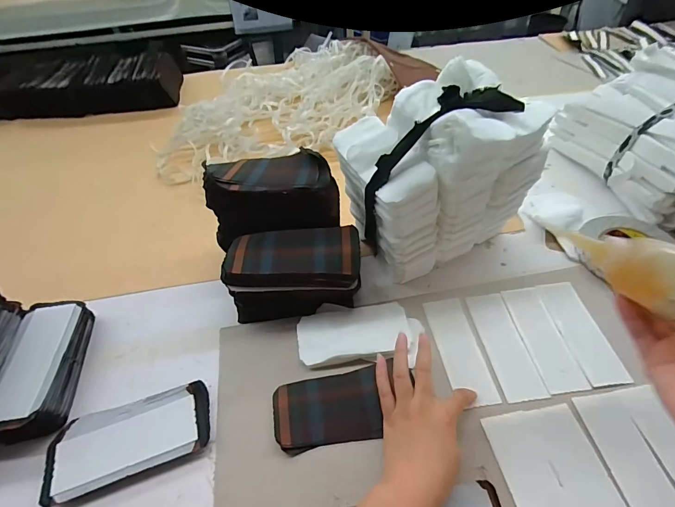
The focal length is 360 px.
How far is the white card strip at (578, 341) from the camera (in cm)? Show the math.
Edge pixels: (549, 284), (614, 385)
Physical size: about 15.8 cm
Size in pixels = sqrt((614 - 549)^2 + (385 - 284)^2) = 120 px
Distance = focal length * physical size / size in pixels = 360 * 15.8 / 120 = 47.4 cm
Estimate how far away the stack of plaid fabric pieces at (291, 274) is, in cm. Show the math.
Edge pixels: (220, 280), (360, 261)
Physical size: about 19.2 cm
Size in pixels = sqrt((360 - 220)^2 + (280 - 261)^2) = 141 px
Distance = focal length * physical size / size in pixels = 360 * 19.2 / 141 = 49.0 cm
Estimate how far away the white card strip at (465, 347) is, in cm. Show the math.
Edge pixels: (438, 301), (481, 406)
Physical size: about 14.7 cm
Size in pixels = sqrt((481 - 438)^2 + (406 - 301)^2) = 113 px
Distance = focal length * physical size / size in pixels = 360 * 14.7 / 113 = 46.8 cm
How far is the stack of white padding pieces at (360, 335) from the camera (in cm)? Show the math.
Edge pixels: (296, 330), (423, 330)
Physical size: about 16.9 cm
Size in pixels = 423 - 296 = 127 px
Distance = focal length * physical size / size in pixels = 360 * 16.9 / 127 = 47.9 cm
